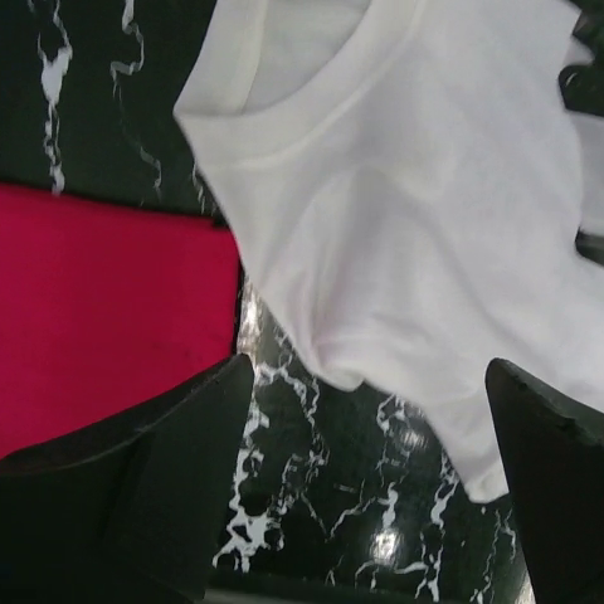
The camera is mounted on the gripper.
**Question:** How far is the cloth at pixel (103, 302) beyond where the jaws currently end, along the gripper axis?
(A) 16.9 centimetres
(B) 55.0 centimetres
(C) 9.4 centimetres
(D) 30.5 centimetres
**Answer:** (C) 9.4 centimetres

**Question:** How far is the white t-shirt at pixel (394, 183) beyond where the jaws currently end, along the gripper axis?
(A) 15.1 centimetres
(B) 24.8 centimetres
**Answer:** (A) 15.1 centimetres

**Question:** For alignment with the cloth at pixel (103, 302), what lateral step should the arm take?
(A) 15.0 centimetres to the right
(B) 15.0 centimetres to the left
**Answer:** (B) 15.0 centimetres to the left

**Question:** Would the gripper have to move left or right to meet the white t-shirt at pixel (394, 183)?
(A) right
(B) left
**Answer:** (A) right

